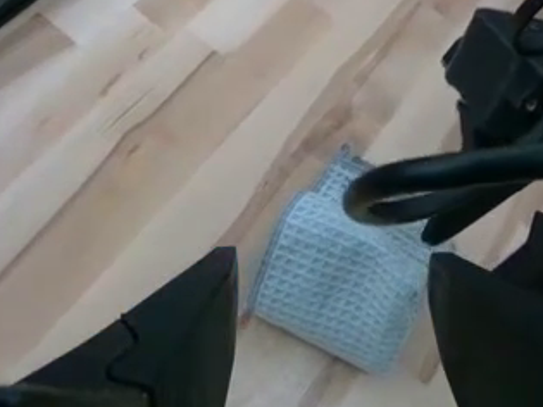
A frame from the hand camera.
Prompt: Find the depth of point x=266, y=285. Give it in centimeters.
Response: 34.8 centimeters

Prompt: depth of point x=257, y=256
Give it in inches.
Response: 15.5 inches

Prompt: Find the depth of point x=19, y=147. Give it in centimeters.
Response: 38.8 centimeters

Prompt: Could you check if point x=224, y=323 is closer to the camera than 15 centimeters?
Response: yep

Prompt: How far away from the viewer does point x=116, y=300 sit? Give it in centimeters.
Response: 36.7 centimeters

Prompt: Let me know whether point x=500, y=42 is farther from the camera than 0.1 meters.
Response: yep

